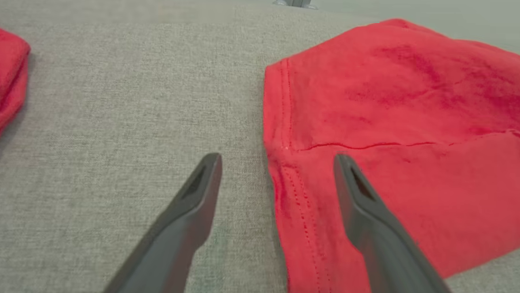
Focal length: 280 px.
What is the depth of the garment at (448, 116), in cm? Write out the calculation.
Actual size ≈ 15.0 cm
Opposite edges: (434, 32), (474, 266)
Size in the image = √((474 − 434)² + (266 − 32)²) = 237 px
Distance from the camera = focal length × actual size / size in the image = 280 × 15.0 / 237 = 17.7 cm
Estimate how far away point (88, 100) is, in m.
0.176
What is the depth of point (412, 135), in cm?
17.2
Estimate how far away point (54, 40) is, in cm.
20.8
